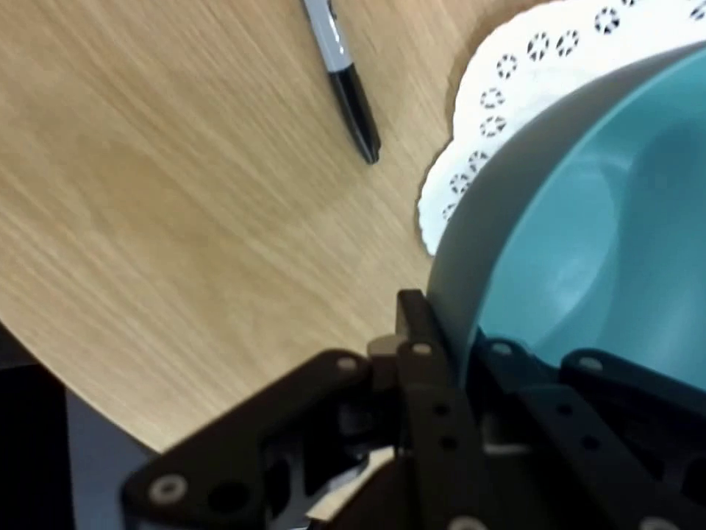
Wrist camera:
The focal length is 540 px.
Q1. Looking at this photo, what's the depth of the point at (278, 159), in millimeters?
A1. 268 millimeters.

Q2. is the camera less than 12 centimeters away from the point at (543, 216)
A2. No.

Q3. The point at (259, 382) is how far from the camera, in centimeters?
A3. 32.3 centimeters.

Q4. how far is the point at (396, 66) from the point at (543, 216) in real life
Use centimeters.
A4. 10.9 centimeters.

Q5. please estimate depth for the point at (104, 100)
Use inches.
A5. 9.2 inches.

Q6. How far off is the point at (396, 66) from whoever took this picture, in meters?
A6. 0.261 meters.

